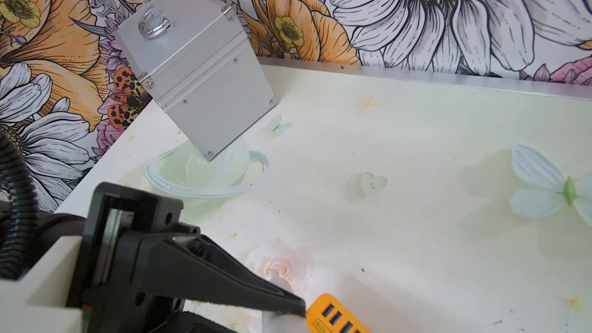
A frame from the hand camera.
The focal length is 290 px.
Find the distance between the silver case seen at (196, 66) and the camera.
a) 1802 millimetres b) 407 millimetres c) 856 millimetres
b) 407 millimetres
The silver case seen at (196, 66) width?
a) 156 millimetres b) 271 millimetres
a) 156 millimetres
